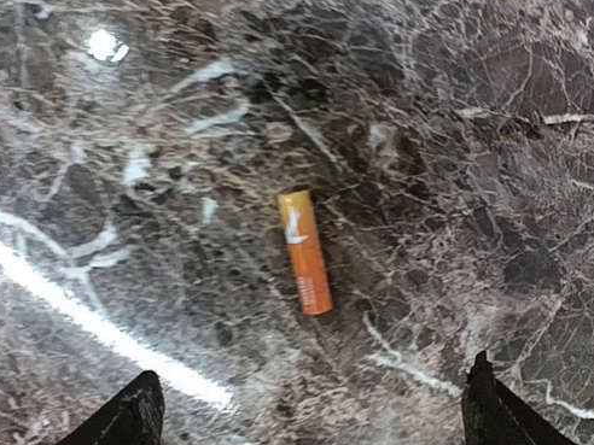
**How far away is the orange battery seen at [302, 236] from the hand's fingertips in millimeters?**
about 55 mm

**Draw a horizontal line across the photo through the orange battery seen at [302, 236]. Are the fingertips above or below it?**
below

